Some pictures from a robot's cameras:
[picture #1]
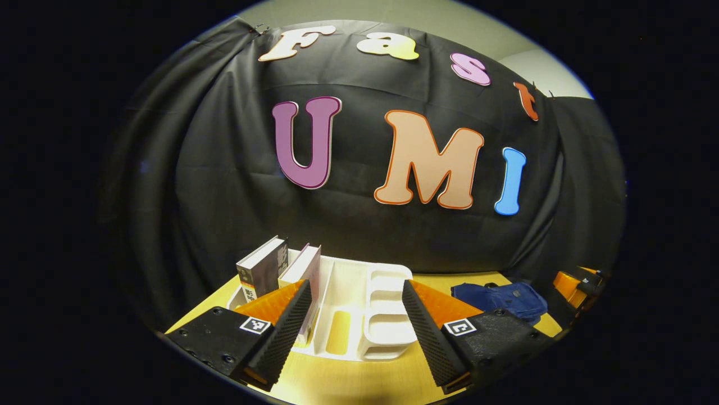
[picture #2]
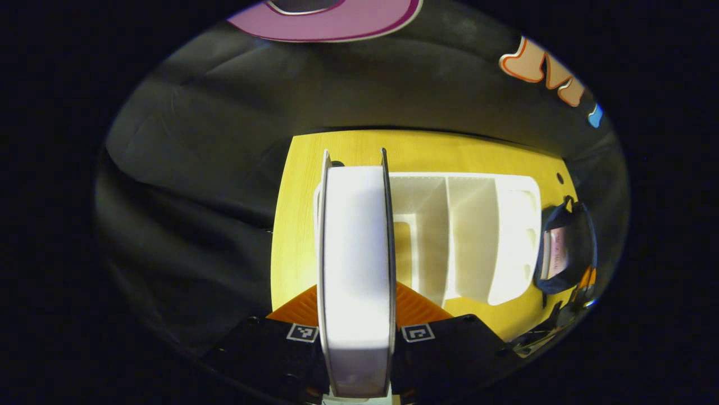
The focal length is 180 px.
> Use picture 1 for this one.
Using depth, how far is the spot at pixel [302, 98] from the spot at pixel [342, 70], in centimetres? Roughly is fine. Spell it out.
Sixteen centimetres
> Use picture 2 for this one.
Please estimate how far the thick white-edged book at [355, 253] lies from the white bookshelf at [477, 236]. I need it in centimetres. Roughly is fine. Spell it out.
Twenty-seven centimetres
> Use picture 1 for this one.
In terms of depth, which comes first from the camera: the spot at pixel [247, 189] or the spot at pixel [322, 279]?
The spot at pixel [322, 279]
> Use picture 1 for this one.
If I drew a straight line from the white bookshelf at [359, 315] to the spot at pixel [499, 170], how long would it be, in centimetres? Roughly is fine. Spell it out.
Sixty-eight centimetres
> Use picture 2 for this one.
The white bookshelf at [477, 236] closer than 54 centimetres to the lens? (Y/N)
Y
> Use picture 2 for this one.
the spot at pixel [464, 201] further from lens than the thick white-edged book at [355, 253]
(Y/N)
Y
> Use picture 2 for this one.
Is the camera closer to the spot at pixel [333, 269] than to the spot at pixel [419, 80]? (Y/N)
Y
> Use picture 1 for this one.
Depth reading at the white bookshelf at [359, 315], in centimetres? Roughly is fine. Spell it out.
Thirty-nine centimetres
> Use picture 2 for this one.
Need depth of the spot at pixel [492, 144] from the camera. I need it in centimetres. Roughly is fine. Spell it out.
Forty-one centimetres
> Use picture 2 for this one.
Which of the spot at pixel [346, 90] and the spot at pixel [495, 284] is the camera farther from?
The spot at pixel [346, 90]
